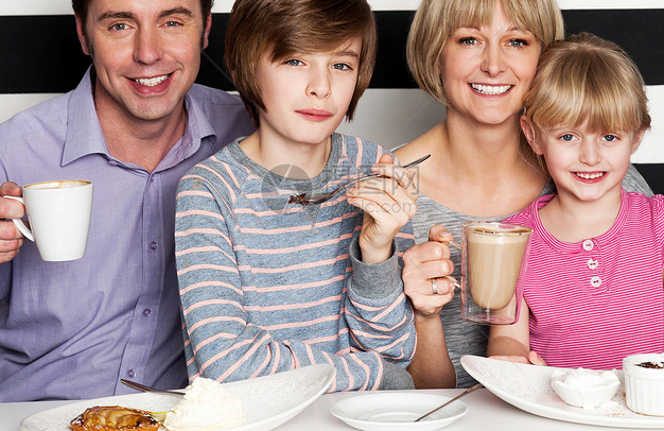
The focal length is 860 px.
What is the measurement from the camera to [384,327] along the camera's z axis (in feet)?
5.39

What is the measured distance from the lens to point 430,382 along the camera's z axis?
186cm

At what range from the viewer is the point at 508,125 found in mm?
2028

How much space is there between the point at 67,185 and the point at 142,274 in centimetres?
62

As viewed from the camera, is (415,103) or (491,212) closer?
(491,212)

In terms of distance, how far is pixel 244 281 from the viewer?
1652mm

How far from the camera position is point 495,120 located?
1945 millimetres

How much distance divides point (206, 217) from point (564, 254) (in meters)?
0.78

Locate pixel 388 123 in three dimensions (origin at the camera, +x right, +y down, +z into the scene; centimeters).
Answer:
(17, -27, 251)

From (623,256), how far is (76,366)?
1.24m

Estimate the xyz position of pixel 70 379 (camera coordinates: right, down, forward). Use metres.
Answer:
(-0.59, 0.37, 1.97)

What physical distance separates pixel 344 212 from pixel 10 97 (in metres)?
1.16

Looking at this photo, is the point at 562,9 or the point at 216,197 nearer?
the point at 216,197

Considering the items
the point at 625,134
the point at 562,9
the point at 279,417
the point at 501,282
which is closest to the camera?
the point at 279,417

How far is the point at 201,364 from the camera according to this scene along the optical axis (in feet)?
4.90

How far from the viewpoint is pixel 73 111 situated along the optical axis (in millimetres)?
2017

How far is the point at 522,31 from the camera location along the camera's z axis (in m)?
1.93

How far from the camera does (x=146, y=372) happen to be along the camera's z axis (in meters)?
1.99

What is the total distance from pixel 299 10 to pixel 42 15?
1066 mm

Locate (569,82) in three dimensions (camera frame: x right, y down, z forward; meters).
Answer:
(0.50, -0.28, 1.80)

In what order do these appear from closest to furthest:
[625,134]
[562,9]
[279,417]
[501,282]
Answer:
[279,417] → [501,282] → [625,134] → [562,9]

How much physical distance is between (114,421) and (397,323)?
2.02ft

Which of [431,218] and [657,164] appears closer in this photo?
[431,218]
